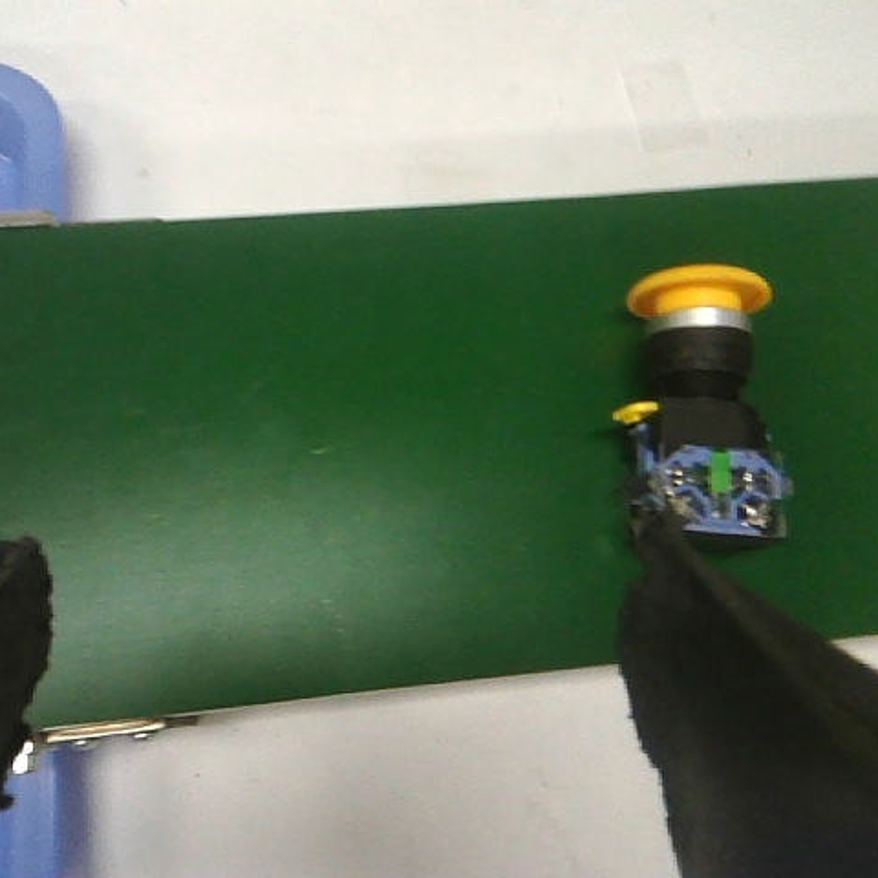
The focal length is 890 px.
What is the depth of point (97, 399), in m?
0.265
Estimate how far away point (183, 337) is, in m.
0.273
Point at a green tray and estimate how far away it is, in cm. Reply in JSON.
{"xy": [311, 456], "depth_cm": 26.3}
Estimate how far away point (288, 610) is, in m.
0.248
